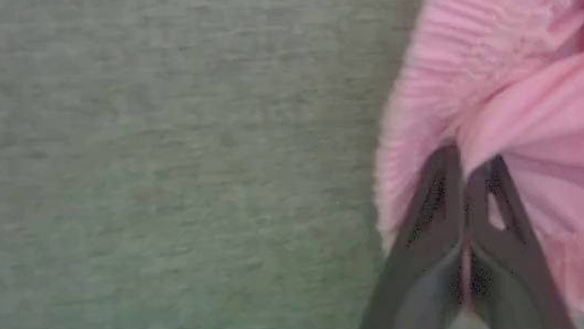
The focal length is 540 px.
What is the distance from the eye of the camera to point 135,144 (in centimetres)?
10.6

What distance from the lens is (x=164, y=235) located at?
0.346ft

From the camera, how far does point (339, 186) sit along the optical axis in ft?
0.339

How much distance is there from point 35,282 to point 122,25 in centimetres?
4.7

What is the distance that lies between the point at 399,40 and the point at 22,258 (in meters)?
0.076

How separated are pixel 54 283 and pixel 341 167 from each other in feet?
0.171

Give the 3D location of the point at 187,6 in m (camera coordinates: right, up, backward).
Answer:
(-0.019, 0.029, -0.106)

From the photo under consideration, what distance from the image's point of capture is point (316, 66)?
104mm

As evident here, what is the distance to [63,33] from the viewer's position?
10.7 centimetres

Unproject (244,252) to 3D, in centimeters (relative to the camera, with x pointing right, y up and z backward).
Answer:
(-0.8, -1.6, -10.5)

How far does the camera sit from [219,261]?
105 mm

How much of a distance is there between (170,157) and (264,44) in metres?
0.026

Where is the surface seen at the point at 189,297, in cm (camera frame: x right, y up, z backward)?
(-1.7, -2.3, -10.5)

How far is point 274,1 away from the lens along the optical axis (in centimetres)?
10.5

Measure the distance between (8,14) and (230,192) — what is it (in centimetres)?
4.9

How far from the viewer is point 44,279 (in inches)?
4.20

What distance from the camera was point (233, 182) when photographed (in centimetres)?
10.5
